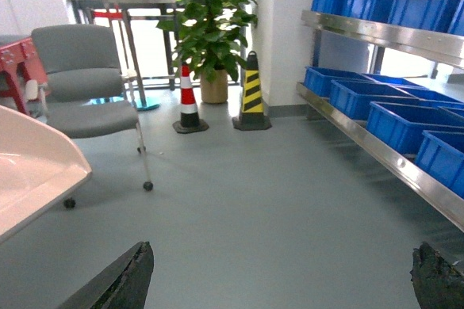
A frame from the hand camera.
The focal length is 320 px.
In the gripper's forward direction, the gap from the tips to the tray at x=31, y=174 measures 17 centimetres.
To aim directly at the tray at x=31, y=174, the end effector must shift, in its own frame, down.
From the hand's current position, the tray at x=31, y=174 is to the left.
